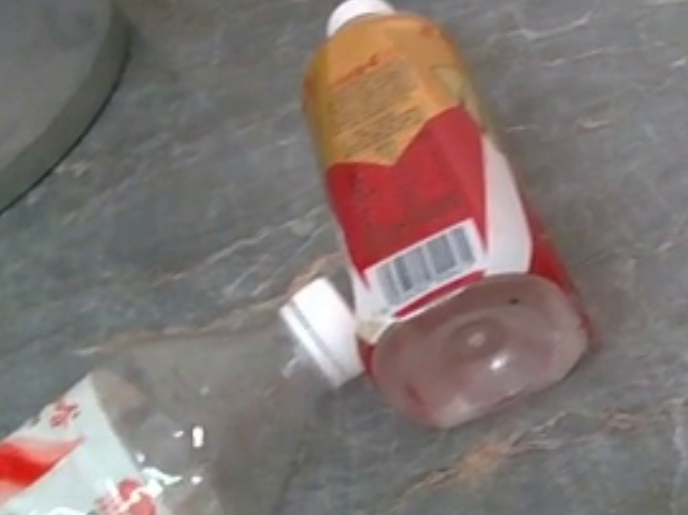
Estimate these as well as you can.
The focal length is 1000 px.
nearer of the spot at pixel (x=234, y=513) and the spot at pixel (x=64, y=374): The spot at pixel (x=234, y=513).
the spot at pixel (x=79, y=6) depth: 513 mm.
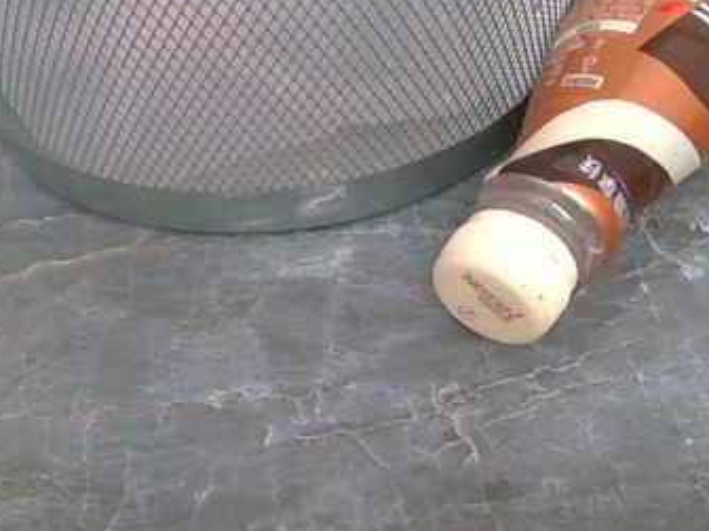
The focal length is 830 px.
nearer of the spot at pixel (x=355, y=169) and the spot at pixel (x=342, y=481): The spot at pixel (x=342, y=481).
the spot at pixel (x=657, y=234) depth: 248 mm.
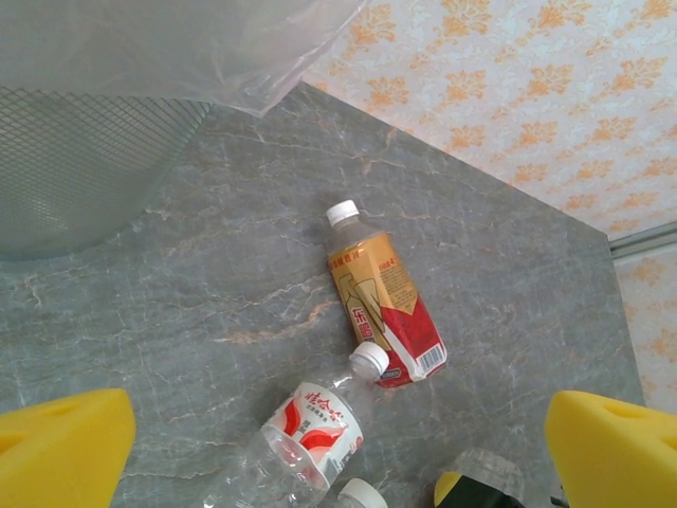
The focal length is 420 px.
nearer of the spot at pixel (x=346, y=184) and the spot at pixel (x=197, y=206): The spot at pixel (x=197, y=206).
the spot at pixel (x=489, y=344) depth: 528 mm.
